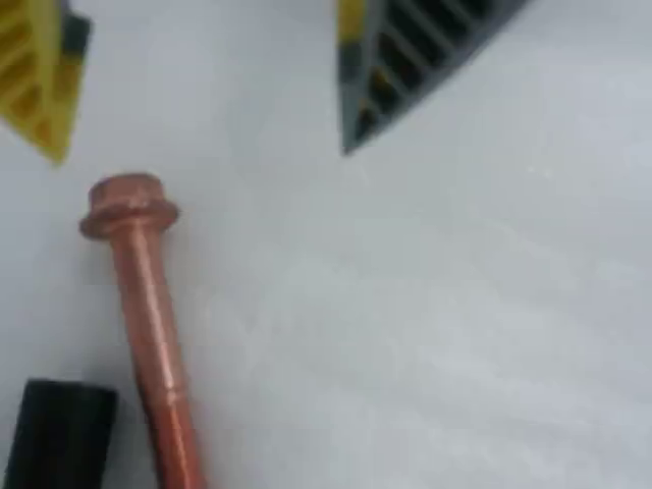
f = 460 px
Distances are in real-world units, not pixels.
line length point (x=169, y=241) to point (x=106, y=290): 1.4 in
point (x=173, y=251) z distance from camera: 8.2 in
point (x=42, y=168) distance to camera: 8.0 in
